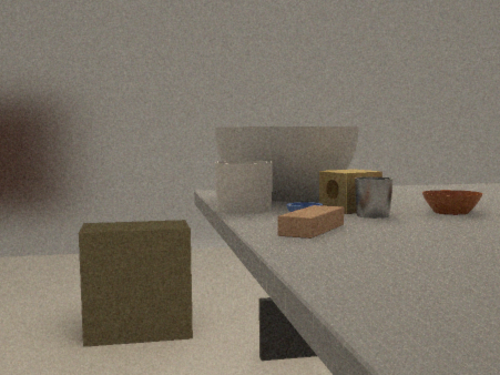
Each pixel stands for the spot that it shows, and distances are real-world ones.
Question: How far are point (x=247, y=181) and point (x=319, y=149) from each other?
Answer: 6.2 inches

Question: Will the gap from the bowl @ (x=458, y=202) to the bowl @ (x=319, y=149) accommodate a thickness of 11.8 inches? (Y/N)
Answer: N

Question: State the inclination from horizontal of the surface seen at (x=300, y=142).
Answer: 82°

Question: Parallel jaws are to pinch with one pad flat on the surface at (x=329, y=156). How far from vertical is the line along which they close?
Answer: 70°

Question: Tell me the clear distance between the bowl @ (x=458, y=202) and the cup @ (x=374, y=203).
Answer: 2.2 inches

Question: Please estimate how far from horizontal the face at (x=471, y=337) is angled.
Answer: 0°

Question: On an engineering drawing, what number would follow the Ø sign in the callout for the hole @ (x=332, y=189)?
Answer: 1.2 inches

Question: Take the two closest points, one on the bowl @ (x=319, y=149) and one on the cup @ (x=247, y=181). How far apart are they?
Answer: 0.9 inches

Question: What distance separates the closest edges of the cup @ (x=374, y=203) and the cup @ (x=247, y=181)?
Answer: 5.1 inches

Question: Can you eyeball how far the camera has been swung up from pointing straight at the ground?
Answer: 85°

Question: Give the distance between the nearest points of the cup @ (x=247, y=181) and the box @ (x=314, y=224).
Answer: 5.0 inches

